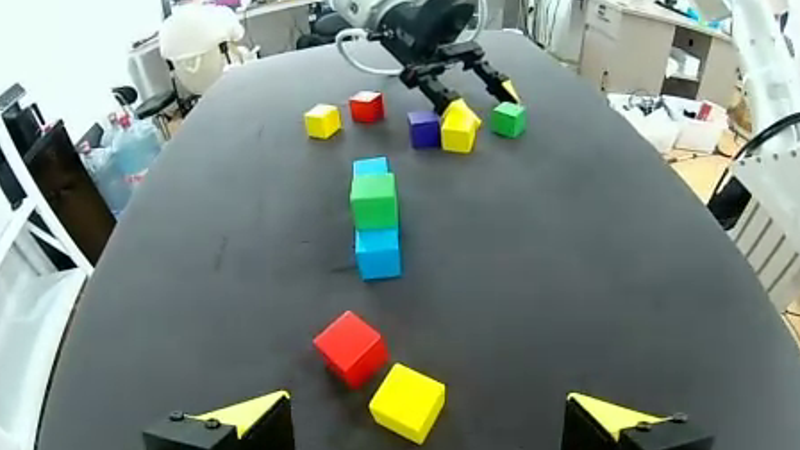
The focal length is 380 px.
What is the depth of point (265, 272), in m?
0.29
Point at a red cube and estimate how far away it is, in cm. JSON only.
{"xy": [350, 347], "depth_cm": 21.5}
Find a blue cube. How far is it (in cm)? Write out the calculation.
Pixel: (375, 245)
Opposite edges: (376, 231), (379, 277)
Apparent size = √((379 - 376)² + (277 - 231)²) = 46 px
True size ≈ 3.4 cm
Depth = focal length × true size / apparent size = 380 × 3.4 / 46 = 28.1 cm
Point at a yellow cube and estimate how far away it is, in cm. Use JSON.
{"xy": [406, 404], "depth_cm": 19.1}
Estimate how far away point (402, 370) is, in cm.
20.3
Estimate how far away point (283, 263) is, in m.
0.30
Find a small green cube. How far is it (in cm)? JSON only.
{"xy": [509, 118], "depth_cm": 39.6}
